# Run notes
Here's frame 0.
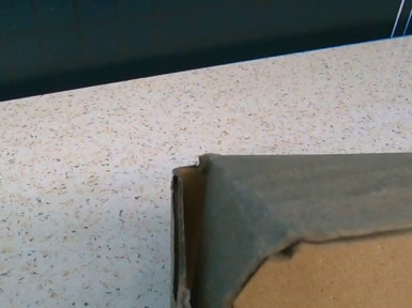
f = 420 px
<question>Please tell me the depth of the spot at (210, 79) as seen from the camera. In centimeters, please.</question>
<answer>43.6 cm</answer>
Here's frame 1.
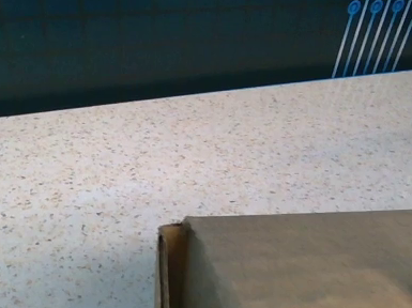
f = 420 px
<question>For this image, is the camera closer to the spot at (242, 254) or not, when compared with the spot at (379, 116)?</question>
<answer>yes</answer>
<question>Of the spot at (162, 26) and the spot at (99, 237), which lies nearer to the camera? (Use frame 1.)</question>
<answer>the spot at (99, 237)</answer>
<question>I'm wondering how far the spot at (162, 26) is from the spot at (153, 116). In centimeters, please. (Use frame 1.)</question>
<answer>10.0 cm</answer>
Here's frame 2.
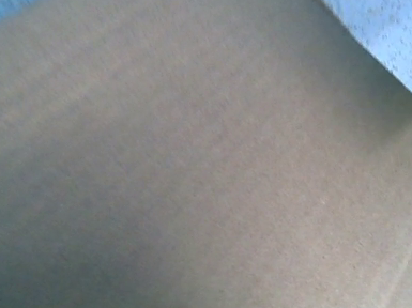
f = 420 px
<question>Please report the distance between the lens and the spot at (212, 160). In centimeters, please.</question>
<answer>14.5 cm</answer>
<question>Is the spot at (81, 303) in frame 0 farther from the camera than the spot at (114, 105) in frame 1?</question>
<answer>no</answer>
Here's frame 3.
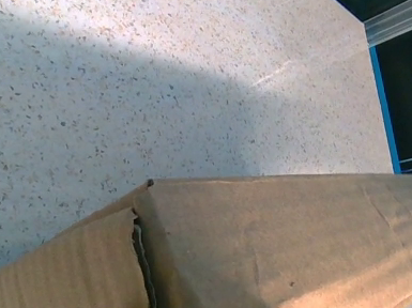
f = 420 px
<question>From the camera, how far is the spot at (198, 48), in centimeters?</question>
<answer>38.6 cm</answer>
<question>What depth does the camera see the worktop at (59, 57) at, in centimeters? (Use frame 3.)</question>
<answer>27.1 cm</answer>
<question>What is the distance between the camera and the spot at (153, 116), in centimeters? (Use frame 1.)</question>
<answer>44.9 cm</answer>
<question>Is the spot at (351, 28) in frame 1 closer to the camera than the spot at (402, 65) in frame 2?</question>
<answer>no</answer>
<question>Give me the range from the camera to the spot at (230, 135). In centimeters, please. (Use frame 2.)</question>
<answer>15.2 cm</answer>
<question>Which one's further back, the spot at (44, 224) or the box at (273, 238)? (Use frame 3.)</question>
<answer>the spot at (44, 224)</answer>
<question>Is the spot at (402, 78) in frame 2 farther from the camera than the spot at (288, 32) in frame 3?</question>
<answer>no</answer>
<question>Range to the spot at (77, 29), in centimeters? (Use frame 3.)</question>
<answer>28.8 cm</answer>
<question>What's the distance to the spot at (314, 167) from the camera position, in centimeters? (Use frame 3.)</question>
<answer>49.6 cm</answer>
